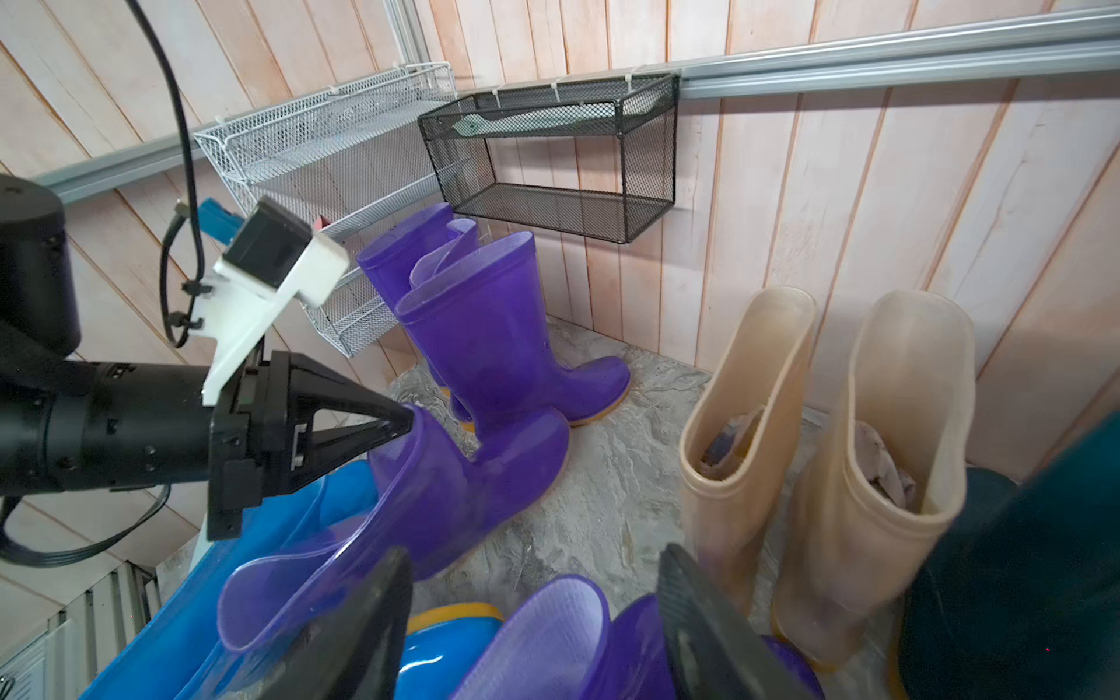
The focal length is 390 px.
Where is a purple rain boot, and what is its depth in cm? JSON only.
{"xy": [472, 317], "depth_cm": 41.6}
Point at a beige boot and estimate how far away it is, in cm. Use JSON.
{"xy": [857, 548], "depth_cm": 20.5}
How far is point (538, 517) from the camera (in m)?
0.497
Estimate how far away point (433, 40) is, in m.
0.675
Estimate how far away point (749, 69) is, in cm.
38.0
